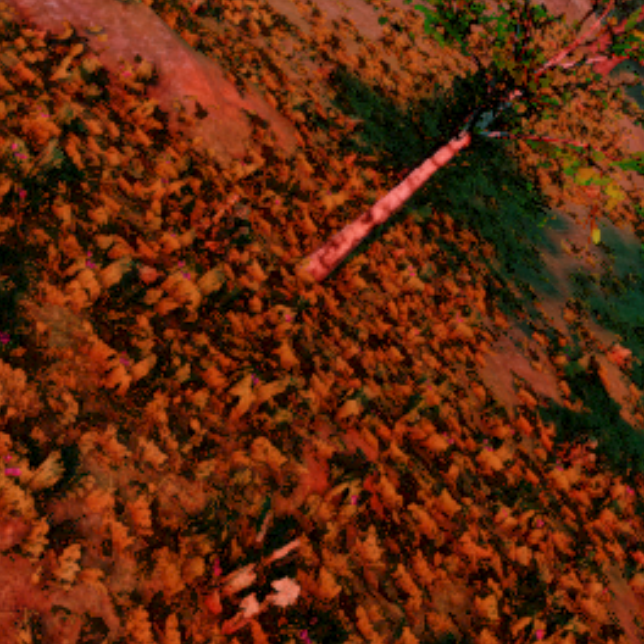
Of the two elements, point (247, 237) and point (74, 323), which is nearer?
point (74, 323)

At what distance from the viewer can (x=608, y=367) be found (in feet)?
51.2

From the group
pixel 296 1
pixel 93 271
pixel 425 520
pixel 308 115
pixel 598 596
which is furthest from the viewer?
pixel 296 1

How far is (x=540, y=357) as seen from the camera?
46.3 ft

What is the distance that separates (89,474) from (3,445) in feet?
2.08

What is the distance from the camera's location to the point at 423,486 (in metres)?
9.09

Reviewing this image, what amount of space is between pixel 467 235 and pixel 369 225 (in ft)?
19.9

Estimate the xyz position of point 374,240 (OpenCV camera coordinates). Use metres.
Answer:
(0.93, -1.44, 13.42)

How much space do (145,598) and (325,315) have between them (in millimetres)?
5229

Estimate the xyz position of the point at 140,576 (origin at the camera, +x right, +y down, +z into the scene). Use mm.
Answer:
(-1206, 1698, 6237)

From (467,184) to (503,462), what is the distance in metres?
8.35

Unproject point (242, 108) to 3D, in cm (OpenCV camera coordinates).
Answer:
(-132, -365, 1314)

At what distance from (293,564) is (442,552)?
199cm

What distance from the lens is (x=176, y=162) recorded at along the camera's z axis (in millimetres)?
10891

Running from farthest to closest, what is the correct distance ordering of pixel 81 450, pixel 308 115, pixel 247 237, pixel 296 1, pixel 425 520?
pixel 296 1 → pixel 308 115 → pixel 247 237 → pixel 425 520 → pixel 81 450

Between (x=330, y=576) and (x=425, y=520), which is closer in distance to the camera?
(x=330, y=576)

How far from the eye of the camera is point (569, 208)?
20.7 m

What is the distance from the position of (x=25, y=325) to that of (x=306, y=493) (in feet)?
9.56

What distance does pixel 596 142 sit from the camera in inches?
992

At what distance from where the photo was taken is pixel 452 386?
11767 millimetres

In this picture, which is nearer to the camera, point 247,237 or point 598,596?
point 598,596

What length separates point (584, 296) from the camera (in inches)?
693

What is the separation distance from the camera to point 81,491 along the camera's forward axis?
6243 millimetres
